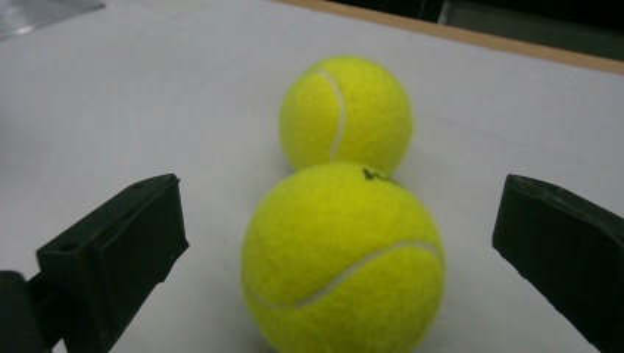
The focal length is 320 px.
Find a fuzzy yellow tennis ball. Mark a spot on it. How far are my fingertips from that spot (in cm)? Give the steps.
Where the fingertips would meet: pixel (336, 200), depth ≈ 11.2 cm
Fuzzy yellow tennis ball: pixel (343, 256), depth ≈ 7.8 cm
Forward = object depth - fingertip depth = 7.8 - 11.2 = -3.4 cm
Right of the fingertips ≈ -0.1 cm
Down from the fingertips ≈ 1.1 cm
Distance = sqrt(forward^2 + right^2 + down^2) = sqrt((-3.4)^2 + (-0.1)^2 + 1.1^2) = 3.6 cm
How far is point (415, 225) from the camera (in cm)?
8.6
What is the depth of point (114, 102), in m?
0.227
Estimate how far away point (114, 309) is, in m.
0.060
